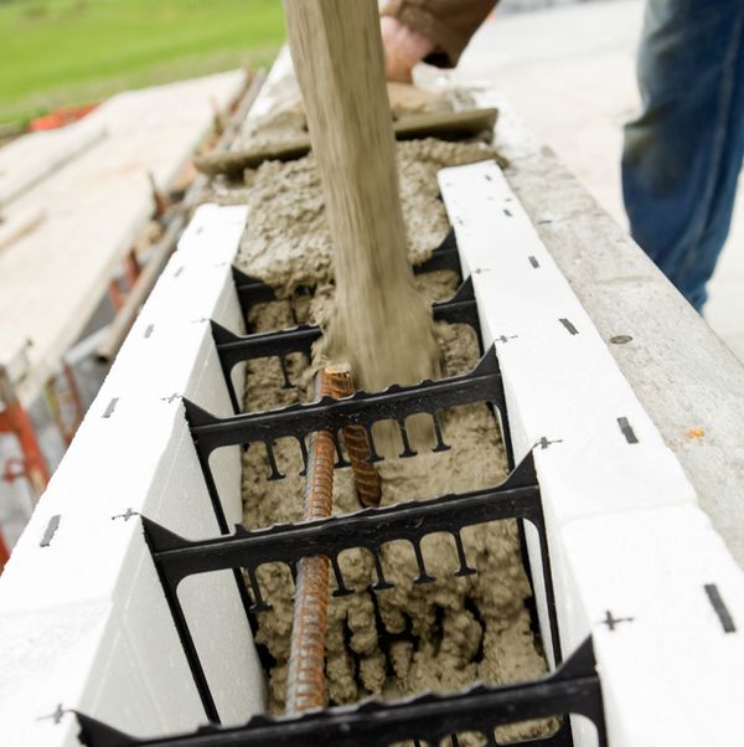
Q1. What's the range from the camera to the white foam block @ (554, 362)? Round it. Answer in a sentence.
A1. The white foam block @ (554, 362) lies at roughly 96 cm from the camera.

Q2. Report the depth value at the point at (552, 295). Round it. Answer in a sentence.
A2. From the look of it, the point at (552, 295) is 106 cm from the camera.

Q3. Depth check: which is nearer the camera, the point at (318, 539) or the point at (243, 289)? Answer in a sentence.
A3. Of the point at (318, 539) and the point at (243, 289), the lower depth value goes to the point at (318, 539).

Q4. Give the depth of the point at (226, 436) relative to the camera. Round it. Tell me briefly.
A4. The point at (226, 436) is at a depth of 99 cm.

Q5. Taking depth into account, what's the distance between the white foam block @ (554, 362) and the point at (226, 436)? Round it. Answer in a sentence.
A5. Measured point to point, the white foam block @ (554, 362) and the point at (226, 436) are 25 cm apart.

